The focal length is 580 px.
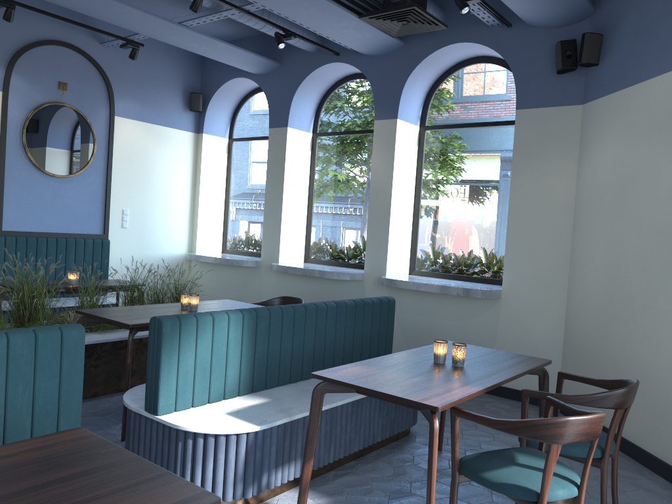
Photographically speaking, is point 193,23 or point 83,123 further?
point 83,123

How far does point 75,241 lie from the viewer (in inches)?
270

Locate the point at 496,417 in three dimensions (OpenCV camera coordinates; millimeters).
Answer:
(1323, 1366, 4797)

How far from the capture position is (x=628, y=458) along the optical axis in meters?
4.07

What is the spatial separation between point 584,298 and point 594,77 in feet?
6.10

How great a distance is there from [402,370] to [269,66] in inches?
206

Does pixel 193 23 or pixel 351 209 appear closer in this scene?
pixel 193 23

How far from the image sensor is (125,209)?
743 centimetres

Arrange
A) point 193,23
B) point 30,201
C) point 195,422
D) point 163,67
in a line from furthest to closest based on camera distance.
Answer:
point 163,67
point 30,201
point 193,23
point 195,422

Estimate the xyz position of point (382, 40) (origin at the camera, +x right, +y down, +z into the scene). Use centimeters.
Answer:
(47, -216, 595)

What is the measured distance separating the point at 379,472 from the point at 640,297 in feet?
7.28

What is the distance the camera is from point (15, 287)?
14.7 ft

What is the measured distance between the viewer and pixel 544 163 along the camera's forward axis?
5238mm

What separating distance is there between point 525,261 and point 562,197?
654 millimetres

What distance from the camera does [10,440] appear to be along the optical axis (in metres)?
2.38

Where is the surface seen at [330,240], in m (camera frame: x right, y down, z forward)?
(-0.07, -0.15, 7.37)

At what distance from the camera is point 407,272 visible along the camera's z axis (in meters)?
6.61

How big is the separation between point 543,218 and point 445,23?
6.67 feet

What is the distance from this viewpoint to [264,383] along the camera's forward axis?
353cm

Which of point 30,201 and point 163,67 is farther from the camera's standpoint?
point 163,67

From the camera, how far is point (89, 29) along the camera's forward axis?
6344 mm

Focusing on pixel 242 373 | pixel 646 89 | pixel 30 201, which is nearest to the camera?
pixel 242 373

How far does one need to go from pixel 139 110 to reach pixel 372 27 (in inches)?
134
